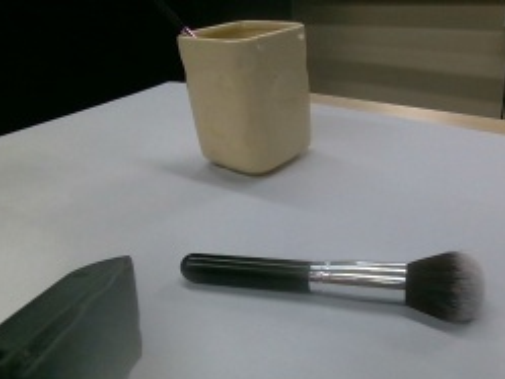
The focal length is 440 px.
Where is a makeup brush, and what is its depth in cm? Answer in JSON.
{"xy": [435, 284], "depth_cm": 21.3}
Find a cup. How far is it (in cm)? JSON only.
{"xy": [244, 55], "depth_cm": 31.4}
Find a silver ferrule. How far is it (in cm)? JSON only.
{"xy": [357, 278], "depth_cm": 23.0}
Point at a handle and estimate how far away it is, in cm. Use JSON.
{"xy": [270, 274], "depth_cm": 24.2}
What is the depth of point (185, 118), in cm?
52.1
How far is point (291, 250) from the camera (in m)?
0.280
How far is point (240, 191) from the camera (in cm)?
35.2
